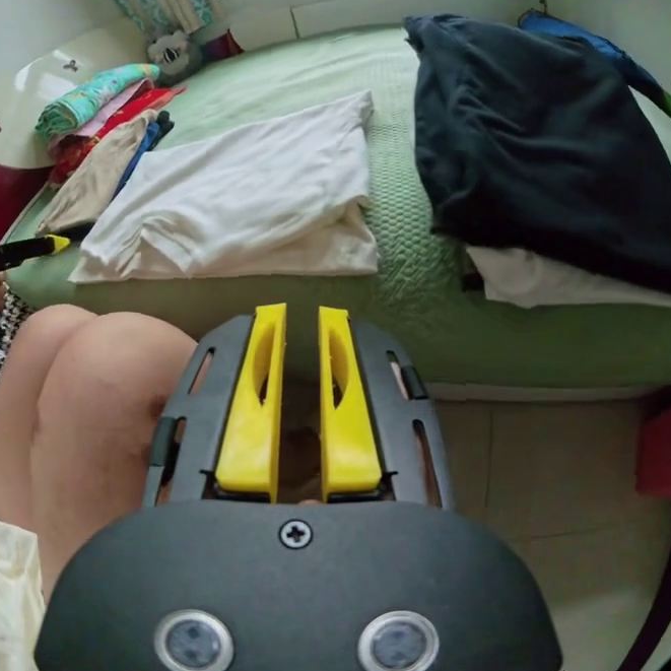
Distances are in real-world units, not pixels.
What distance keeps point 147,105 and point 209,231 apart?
41.83 inches

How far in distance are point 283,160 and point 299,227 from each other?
0.135 meters

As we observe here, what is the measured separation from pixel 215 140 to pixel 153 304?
29.6cm

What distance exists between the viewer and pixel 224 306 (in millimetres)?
264

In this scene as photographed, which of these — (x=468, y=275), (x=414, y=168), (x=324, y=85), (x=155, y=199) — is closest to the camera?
(x=468, y=275)

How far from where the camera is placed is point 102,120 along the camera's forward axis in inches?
22.63

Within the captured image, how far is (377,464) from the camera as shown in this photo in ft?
0.216

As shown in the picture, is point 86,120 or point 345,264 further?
point 86,120

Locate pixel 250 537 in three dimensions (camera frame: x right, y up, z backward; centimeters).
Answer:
(-1.5, -3.8, -4.4)

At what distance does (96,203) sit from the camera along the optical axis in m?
0.355

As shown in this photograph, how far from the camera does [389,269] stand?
21.4 centimetres

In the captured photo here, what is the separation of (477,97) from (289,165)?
198 mm

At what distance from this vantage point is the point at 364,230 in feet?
0.673

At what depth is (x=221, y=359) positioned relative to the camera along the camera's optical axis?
86 millimetres

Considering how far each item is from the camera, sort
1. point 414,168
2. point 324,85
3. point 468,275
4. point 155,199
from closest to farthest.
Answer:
point 468,275
point 414,168
point 155,199
point 324,85

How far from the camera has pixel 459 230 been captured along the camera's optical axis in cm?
16.2

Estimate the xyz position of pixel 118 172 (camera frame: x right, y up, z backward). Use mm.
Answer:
(-400, 303, -371)

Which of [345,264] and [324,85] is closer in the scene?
[345,264]

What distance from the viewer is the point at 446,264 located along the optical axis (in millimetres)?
201

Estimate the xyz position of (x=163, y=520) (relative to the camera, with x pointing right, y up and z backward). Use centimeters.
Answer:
(-3.3, -3.8, -4.3)

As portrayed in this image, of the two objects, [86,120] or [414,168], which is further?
[86,120]

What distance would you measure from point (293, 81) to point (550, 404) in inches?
34.62

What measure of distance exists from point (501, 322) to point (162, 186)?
0.474 meters
